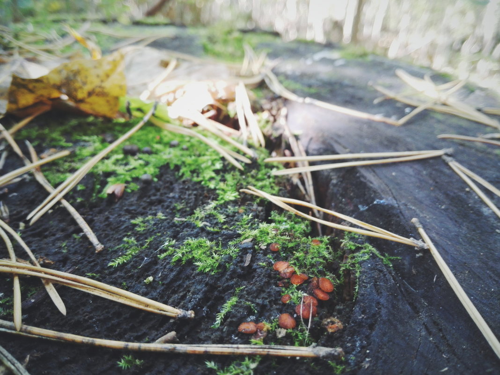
Check which of the fallen pine needle at (328, 223) and the yellow leaf at (73, 87) is farther from the camera.
yellow leaf
Check which of the surface at (92, 148) and the surface at (75, 284) is farther from the camera.
surface at (92, 148)
What's the depth to the surface at (489, 311) (centimetres)? Number only.
6.2
how far between the yellow leaf at (73, 87) and the fallen pine needle at (328, 223)
I need it in centimetres. Number only.
9.7
How far into the scene is the surface at (363, 297), counting from the camera (centimetres)? Number only.
6.4
What is the Euclidean distance between the surface at (92, 148) and the surface at (489, 311) (centimetres)? Number only.
11.6
